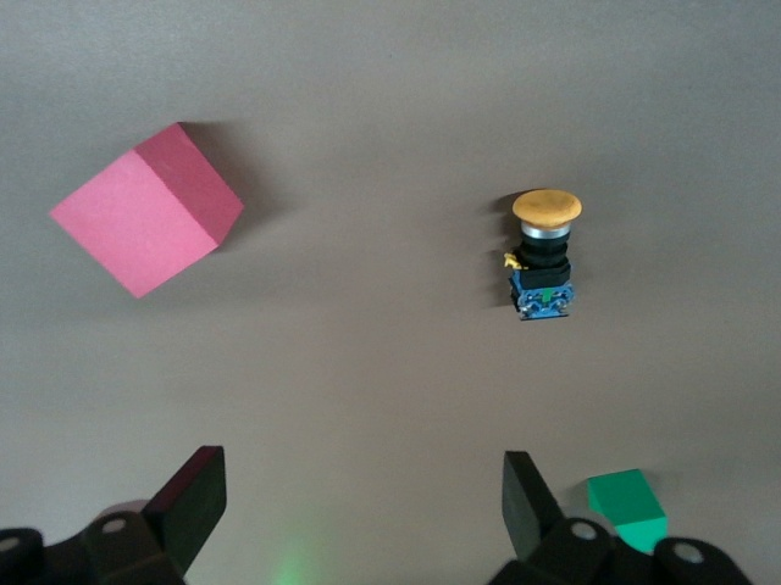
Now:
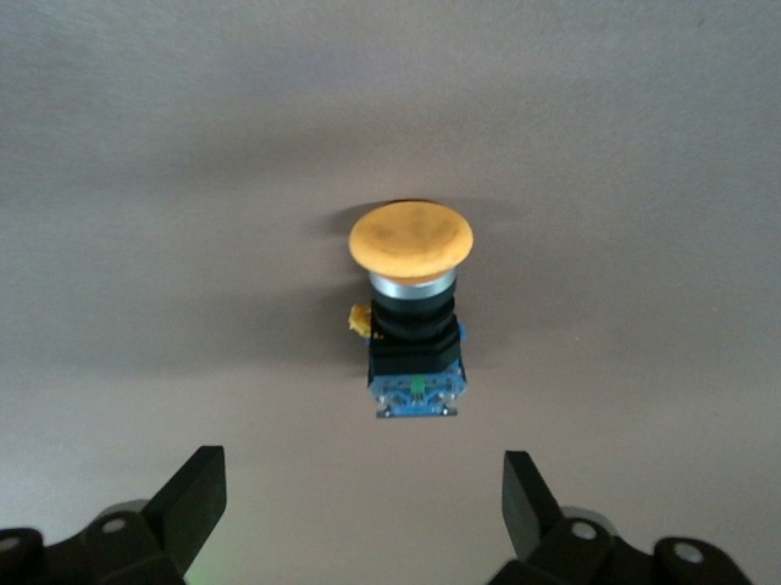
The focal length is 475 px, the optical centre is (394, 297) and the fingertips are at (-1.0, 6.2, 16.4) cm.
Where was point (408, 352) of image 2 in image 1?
[542, 274]
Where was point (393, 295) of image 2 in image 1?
[537, 237]
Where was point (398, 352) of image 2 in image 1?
[536, 274]
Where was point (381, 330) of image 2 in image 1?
[526, 262]
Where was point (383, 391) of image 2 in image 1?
[526, 302]
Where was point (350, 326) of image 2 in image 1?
[506, 263]
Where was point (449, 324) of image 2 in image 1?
[565, 258]
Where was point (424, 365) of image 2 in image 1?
[551, 281]
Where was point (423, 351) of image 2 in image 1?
[551, 272]
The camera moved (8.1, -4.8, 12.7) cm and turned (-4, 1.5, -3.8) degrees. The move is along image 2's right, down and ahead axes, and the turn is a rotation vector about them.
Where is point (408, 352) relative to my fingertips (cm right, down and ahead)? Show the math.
Match in image 1: (542, 274)
Lens distortion: small
With the camera's turn undone = (542, 274) rotated by (4, -1.5, 3.8) degrees = (531, 250)
Parallax in x = 531 - 408 = 123 px
Pixels from centre = 531 - 394 = 137 px
Depth = (focal length · move right - pixels from centre · move ahead) / parallax = (475 · 8.1 - 137 · 12.7) / 123 = (3847.5 - 1739.9) / 123 = 2107.6 / 123 = 17.1 cm
Right of the camera = (x - centre x) · depth / focal length = (408 - 394) · 17.1 / 475 = 0.5 cm
Down from the camera = (y - centre y) · depth / focal length = (352 - 297) · 17.1 / 475 = 2.0 cm
From the fingertips = (right, down, depth) - fingertips = (0.5, 2.0, 17.1) - (-1.0, 6.2, 16.4) = (1.5, -4.2, 0.7) cm
Is that point where the fingertips would close? no
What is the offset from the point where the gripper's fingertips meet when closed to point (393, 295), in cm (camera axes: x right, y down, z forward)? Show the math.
Match in image 1: (537, 237)
Lens distortion: small
With the camera's turn undone = (537, 237) rotated by (4, -1.5, 3.8) degrees = (530, 213)
Parallax in x = 530 - 393 = 137 px
Pixels from centre = 530 - 394 = 136 px
Depth = (focal length · move right - pixels from centre · move ahead) / parallax = (475 · 8.1 - 136 · 12.7) / 137 = (3847.5 - 1727.2) / 137 = 2120.3 / 137 = 15.5 cm
Right of the camera = (x - centre x) · depth / focal length = (393 - 394) · 15.5 / 475 = 0.0 cm
Down from the camera = (y - centre y) · depth / focal length = (295 - 297) · 15.5 / 475 = -0.1 cm
From the fingertips = (right, down, depth) - fingertips = (0.0, -0.1, 15.5) - (-1.0, 6.2, 16.4) = (1.0, -6.3, -0.9) cm
Is that point where the fingertips would close? no
